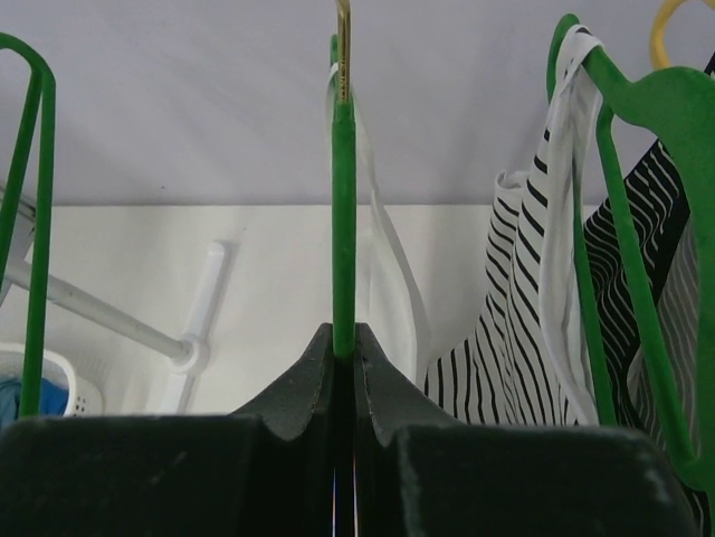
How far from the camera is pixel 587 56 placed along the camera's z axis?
20.9cm

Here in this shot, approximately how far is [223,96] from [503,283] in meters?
0.41

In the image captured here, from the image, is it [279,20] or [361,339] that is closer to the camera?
[361,339]

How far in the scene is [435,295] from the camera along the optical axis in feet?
2.01

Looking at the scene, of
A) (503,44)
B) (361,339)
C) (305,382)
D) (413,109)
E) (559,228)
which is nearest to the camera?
(305,382)

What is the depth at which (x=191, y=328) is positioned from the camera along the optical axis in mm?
648

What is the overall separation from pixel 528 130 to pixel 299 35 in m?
0.29

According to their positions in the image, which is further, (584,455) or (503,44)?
(503,44)

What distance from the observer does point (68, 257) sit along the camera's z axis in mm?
786

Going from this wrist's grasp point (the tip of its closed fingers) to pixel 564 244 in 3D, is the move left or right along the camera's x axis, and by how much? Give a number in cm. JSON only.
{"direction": "right", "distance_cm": 11.1}

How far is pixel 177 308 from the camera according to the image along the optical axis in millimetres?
692

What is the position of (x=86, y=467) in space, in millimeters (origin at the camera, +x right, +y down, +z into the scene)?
(-20, 14, 32)

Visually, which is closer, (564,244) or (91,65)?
(564,244)

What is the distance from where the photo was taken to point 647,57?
420 mm

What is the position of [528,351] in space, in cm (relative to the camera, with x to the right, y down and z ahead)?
(13.5, 6.2, 34.3)

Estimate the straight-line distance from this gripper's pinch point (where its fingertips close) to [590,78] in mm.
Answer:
178

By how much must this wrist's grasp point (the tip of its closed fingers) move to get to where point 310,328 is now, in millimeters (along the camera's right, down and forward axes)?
(-64, 60, 482)

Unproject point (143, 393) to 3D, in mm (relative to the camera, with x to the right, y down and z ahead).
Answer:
(-315, 178, 639)

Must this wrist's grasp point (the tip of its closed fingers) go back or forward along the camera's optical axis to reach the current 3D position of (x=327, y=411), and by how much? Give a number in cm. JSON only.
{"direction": "back", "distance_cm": 6.9}

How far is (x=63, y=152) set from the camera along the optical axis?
705mm

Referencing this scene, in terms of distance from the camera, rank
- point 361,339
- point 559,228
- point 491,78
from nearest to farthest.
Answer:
point 361,339
point 559,228
point 491,78

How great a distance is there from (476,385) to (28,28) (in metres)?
0.65

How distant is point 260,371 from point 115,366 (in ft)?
0.79

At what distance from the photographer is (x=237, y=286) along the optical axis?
68.5 centimetres

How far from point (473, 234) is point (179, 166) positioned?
471mm

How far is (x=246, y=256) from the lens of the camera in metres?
0.71

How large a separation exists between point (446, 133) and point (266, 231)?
33.0 centimetres
